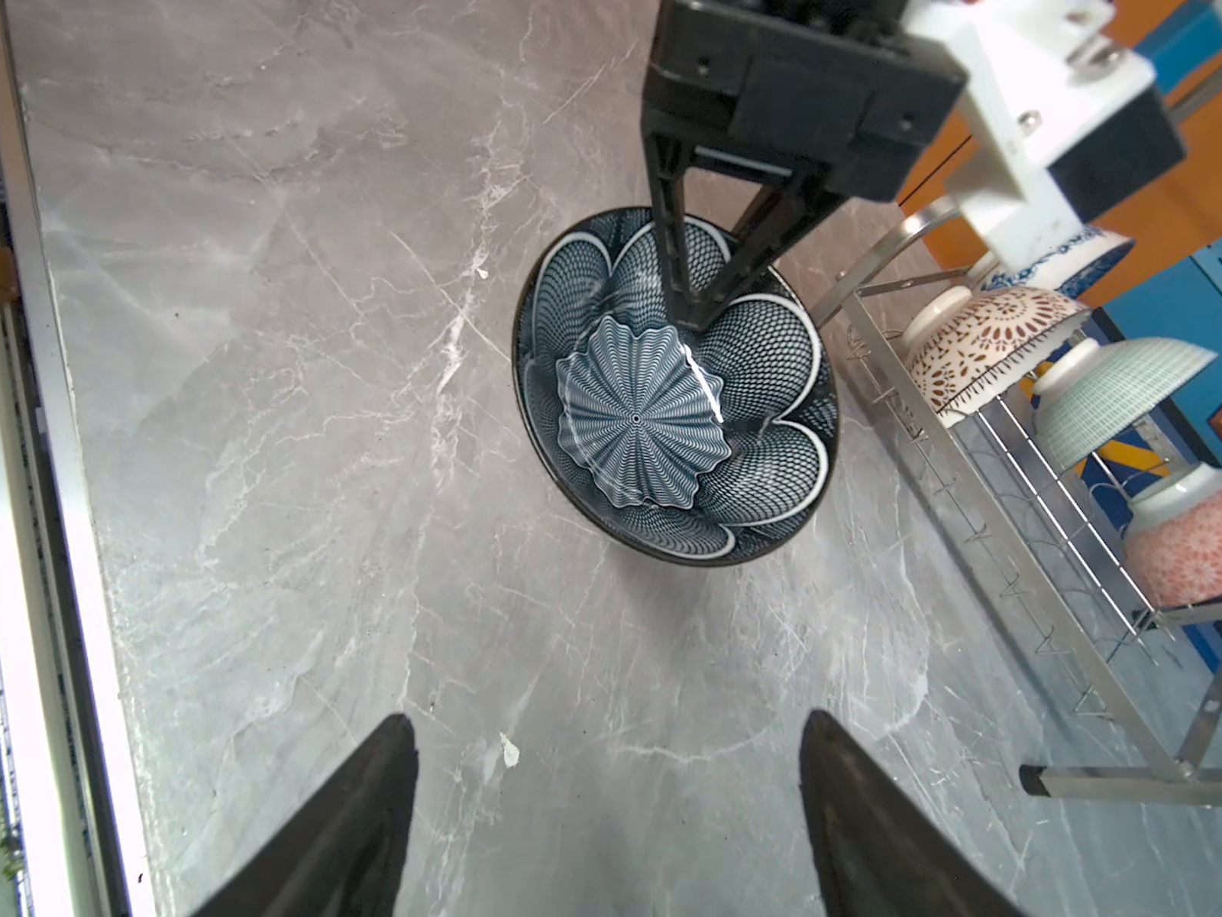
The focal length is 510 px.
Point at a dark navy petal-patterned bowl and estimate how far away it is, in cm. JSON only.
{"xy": [683, 428], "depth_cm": 20.5}
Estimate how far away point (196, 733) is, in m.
0.191
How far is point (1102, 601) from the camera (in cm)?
43.4
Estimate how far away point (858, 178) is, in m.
0.123
